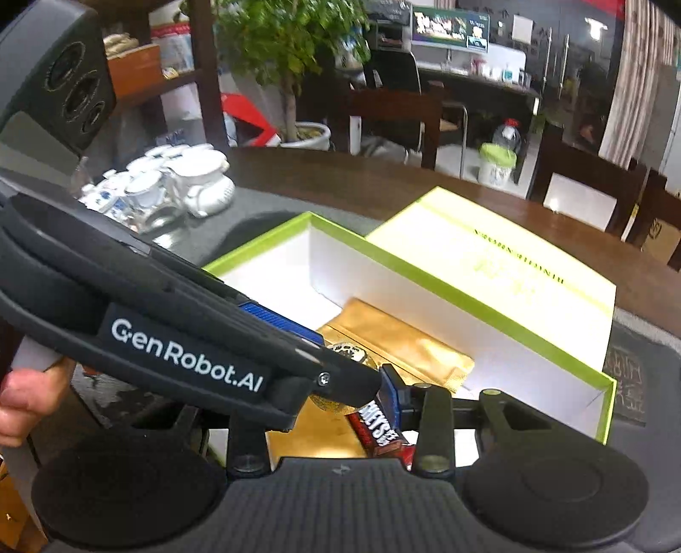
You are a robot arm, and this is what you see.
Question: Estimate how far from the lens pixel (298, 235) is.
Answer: Looks like 27.1 cm.

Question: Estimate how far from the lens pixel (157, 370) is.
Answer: Looks like 6.1 cm.

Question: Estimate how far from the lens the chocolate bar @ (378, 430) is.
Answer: Looks like 19.7 cm.

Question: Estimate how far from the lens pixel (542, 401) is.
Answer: Looks like 19.4 cm.

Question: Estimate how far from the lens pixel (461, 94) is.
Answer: Looks like 190.9 cm.

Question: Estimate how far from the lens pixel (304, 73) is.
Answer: Looks like 121.8 cm.

